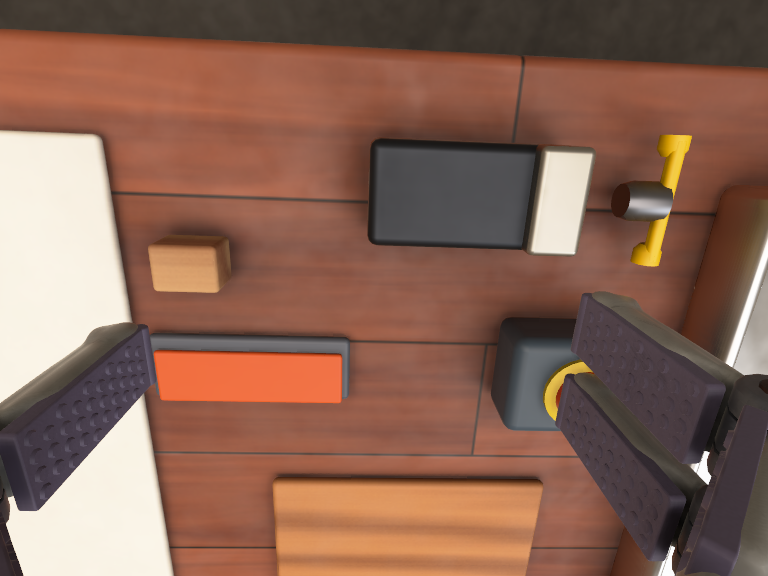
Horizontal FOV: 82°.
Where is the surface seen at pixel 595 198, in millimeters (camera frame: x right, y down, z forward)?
(138, -59, 288)

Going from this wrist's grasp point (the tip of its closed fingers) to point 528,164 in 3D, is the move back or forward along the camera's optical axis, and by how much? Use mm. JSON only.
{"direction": "forward", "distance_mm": 111}

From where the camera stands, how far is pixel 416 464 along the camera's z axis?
356 mm

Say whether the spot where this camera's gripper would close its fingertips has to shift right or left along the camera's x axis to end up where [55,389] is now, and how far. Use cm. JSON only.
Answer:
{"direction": "left", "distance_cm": 6.2}

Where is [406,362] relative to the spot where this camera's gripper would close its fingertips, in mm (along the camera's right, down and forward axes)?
(22, 35, 195)

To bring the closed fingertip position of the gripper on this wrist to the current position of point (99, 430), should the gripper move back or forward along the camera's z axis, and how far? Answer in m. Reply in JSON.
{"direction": "back", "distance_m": 0.027}

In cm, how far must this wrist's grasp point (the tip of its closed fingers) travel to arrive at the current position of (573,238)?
16.8

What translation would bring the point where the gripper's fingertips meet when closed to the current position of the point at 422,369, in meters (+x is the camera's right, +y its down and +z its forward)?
(0.034, 0.040, 0.198)

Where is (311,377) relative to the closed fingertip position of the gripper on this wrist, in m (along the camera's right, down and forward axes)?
(-0.046, 0.043, 0.183)

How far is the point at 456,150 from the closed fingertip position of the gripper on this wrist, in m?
0.15

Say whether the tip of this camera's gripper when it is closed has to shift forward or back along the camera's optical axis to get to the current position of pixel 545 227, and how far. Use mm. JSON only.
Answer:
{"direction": "forward", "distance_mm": 113}

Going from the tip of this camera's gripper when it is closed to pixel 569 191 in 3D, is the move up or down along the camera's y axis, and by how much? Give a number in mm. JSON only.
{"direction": "up", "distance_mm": 72}

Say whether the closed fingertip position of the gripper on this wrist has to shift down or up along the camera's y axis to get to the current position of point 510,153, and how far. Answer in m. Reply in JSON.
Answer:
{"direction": "up", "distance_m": 0.093}

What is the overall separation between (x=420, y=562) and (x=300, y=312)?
0.811 ft

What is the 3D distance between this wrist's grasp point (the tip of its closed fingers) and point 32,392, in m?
0.08

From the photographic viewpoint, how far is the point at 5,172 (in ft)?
0.86

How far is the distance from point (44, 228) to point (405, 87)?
0.24 meters

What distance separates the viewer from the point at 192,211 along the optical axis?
11.12 inches

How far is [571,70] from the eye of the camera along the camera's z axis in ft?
0.86

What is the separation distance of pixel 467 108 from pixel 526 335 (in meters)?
0.14
